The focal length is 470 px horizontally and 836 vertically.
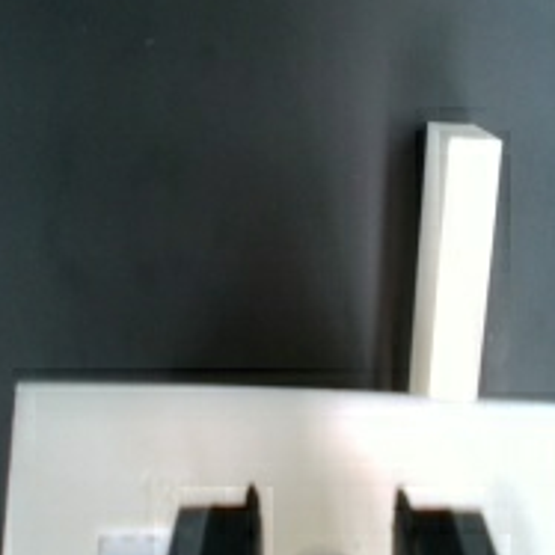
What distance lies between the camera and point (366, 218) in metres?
0.218

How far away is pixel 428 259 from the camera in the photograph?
0.666ft

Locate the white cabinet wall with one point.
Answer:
[143, 440]

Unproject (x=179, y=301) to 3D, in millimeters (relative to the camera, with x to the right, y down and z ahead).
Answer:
(-47, 6, 226)

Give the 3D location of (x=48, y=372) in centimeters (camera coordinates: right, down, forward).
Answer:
(-11.0, 2.6, 23.3)

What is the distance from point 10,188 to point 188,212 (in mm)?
79

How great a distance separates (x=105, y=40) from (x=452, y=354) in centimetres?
16.6

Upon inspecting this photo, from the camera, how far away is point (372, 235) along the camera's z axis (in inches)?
8.63

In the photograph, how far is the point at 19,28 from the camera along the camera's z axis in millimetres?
206

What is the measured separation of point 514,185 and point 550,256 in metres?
0.028

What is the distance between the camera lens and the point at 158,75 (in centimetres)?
20.8

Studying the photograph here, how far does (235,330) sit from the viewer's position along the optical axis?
0.228 metres

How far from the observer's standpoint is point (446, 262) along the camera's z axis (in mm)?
188

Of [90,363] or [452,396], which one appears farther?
[90,363]

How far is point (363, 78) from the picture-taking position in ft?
0.680

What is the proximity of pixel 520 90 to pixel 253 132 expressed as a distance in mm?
121
